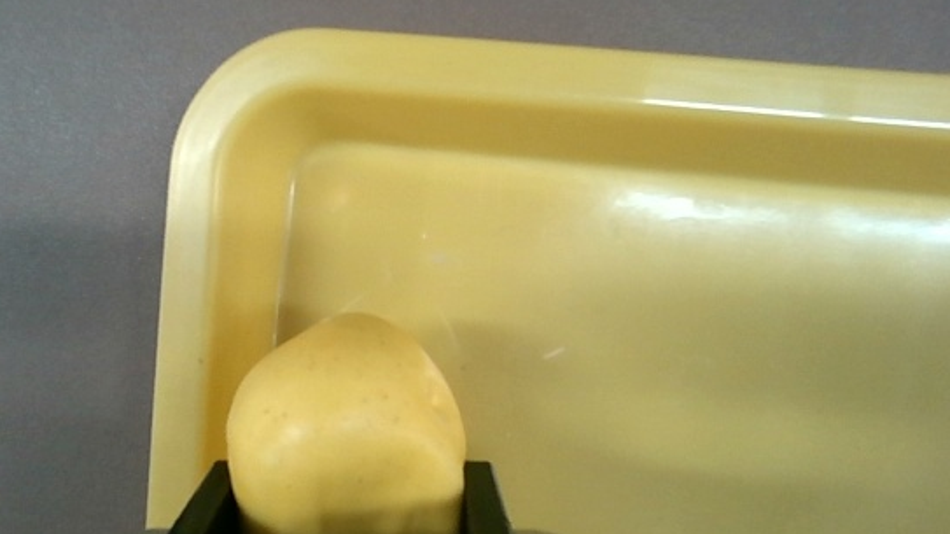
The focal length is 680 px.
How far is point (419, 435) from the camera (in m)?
0.125
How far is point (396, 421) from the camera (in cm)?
12.4
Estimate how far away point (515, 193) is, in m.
0.191
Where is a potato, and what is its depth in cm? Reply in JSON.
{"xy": [345, 429], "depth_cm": 12.1}
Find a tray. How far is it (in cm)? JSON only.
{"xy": [667, 267], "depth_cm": 18.7}
